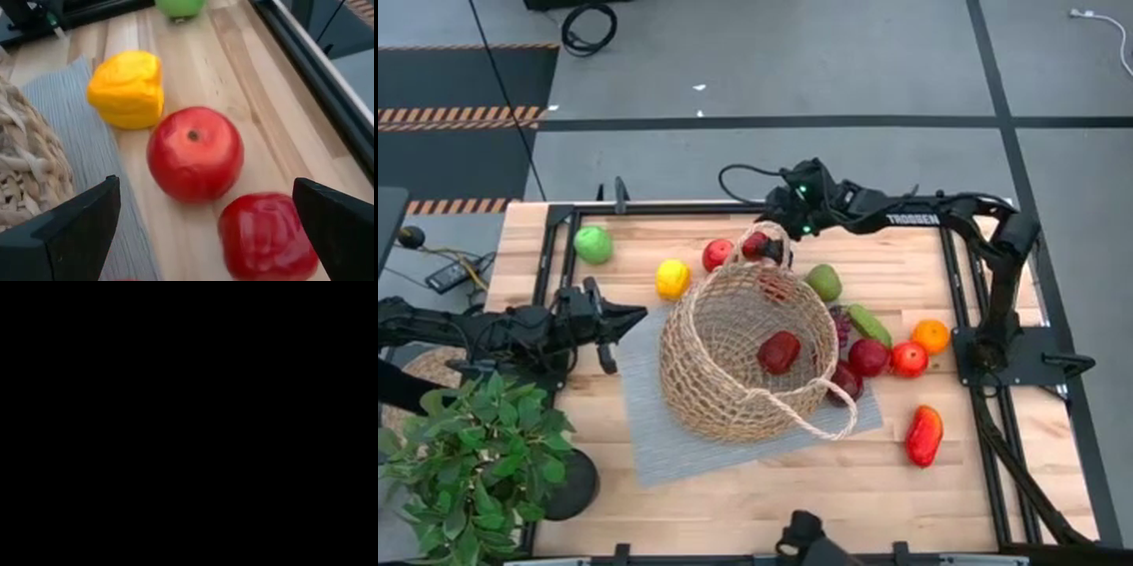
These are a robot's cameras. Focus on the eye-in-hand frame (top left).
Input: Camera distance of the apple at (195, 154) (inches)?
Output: 7.0 inches
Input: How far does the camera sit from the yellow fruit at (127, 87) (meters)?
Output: 0.246 meters
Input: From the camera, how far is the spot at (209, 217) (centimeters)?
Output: 21.5 centimeters
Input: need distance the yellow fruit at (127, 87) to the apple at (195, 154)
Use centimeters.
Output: 11.0 centimeters
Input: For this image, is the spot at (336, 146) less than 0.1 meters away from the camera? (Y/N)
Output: N
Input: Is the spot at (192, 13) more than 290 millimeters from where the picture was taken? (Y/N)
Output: Y
